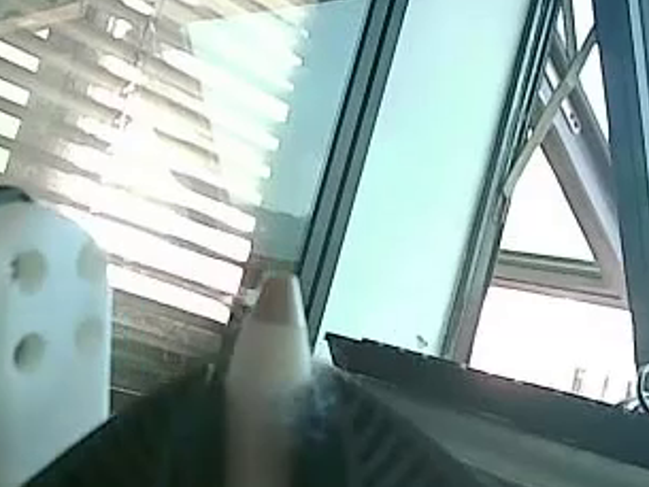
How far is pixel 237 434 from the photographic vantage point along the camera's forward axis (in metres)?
0.121

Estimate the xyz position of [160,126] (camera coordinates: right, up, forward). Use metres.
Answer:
(-0.128, 0.092, 0.747)

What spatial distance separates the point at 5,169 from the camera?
27.08 inches

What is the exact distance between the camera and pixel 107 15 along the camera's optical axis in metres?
0.735

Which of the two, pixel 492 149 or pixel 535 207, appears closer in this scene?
pixel 492 149

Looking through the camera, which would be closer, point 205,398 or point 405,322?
point 205,398

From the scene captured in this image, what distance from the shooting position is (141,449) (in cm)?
11.0

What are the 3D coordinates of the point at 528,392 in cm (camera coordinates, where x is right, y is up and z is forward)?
(11.0, -8.0, 52.3)

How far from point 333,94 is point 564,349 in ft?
1.637

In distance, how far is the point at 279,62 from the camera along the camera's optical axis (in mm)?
819

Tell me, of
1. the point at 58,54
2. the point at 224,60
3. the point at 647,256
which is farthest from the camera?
the point at 647,256

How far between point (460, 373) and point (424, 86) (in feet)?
1.278

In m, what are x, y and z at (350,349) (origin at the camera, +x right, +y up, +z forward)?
(0.016, -0.069, 0.622)

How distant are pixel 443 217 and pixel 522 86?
0.574 ft

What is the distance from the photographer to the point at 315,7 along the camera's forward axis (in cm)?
84.1

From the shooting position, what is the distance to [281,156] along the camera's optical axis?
2.663 feet

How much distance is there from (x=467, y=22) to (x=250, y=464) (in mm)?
845

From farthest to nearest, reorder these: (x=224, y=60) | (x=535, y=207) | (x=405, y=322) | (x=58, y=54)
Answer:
(x=535, y=207) > (x=405, y=322) > (x=224, y=60) > (x=58, y=54)

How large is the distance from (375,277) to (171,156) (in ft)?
0.715

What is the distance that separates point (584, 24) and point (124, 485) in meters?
1.011

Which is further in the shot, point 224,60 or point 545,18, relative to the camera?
point 545,18

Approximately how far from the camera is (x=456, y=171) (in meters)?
0.906

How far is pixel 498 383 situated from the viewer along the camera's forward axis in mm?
537
